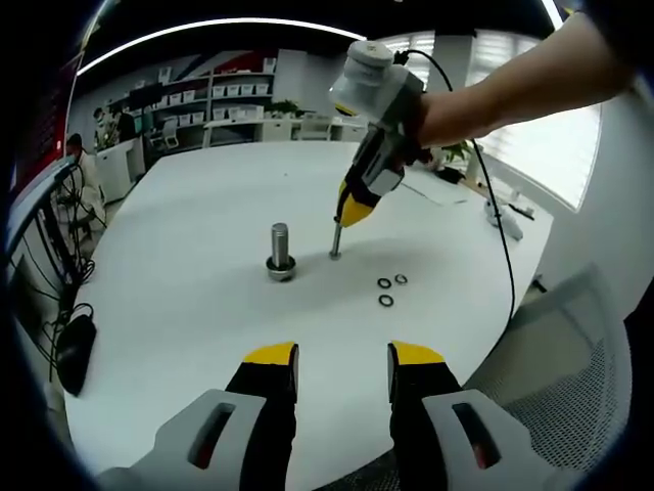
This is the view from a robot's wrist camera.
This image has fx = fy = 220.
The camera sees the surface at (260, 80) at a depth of 3477 millimetres.
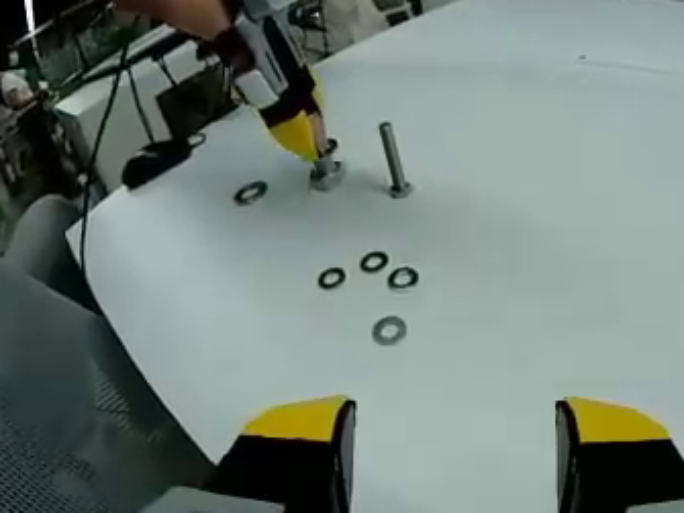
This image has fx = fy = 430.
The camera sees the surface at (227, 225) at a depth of 382 millimetres.
